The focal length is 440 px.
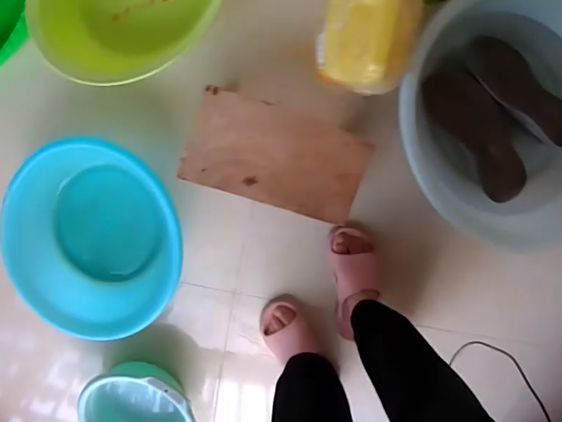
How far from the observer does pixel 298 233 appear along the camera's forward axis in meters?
0.842

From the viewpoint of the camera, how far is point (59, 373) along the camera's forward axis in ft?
5.064

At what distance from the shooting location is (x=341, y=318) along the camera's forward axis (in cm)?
84.1

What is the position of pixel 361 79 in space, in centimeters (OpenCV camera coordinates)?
(9.7, -16.9, 53.2)

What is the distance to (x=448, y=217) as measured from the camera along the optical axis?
0.708m

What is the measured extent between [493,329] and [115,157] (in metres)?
0.848

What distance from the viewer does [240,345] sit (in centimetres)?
89.7

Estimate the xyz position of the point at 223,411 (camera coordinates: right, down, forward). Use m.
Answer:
(-0.270, 0.842, 1.730)

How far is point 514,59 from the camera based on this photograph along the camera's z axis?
68.5cm

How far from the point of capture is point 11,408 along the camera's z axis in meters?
1.316

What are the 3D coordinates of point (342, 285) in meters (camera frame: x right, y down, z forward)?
(0.118, 0.144, 0.834)

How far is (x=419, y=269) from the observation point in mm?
870

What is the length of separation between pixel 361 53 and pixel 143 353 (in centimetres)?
80.2

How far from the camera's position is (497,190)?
728mm
